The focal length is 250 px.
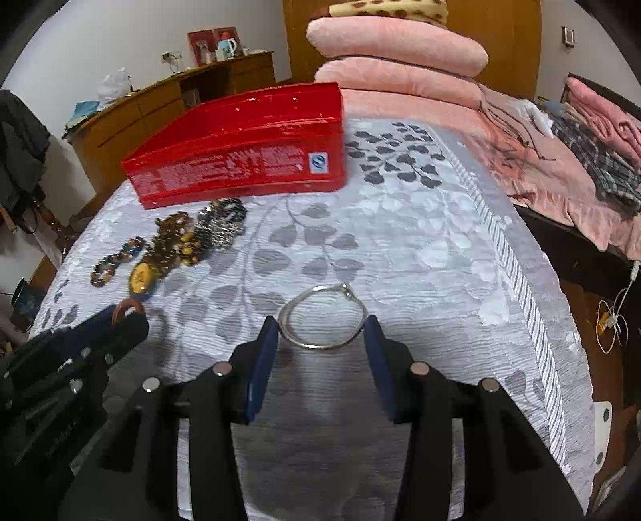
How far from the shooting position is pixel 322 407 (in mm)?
107

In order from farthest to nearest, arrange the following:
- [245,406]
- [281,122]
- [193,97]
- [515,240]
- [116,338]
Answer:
1. [193,97]
2. [281,122]
3. [515,240]
4. [116,338]
5. [245,406]

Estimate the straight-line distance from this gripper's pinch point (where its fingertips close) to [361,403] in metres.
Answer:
0.044

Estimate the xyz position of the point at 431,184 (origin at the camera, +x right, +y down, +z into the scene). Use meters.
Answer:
(0.110, -0.078, 0.219)

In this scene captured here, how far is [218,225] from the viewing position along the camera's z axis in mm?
184

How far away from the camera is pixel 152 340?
0.437 feet

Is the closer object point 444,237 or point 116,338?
point 116,338

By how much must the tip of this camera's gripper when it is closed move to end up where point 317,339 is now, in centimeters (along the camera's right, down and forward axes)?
(-0.4, 0.6, 0.2)

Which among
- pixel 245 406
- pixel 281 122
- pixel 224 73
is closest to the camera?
pixel 245 406

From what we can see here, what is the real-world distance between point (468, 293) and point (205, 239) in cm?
19.5

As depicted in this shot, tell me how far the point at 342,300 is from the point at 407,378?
80 mm

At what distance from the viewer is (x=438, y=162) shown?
0.820 ft

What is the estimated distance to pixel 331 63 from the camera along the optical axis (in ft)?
2.296

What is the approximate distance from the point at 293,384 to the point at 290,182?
167 mm

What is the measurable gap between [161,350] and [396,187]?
9.22 inches

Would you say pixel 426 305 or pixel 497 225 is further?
pixel 497 225

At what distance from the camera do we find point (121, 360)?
4.77 inches

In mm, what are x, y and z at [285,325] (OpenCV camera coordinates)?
(-21, 36, 138)

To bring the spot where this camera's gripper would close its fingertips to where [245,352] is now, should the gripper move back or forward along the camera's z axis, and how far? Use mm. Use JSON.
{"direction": "back", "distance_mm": 43}

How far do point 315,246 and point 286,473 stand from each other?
0.146m

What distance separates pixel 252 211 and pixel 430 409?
201mm

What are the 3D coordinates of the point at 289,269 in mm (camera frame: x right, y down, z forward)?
(-21, 4, 165)

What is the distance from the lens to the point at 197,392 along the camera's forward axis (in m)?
0.061

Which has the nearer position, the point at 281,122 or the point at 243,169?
the point at 243,169

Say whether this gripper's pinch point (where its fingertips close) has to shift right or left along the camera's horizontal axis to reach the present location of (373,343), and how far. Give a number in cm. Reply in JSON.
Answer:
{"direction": "right", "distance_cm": 2.0}

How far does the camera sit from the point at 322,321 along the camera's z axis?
0.139 meters

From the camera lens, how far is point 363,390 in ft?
0.365
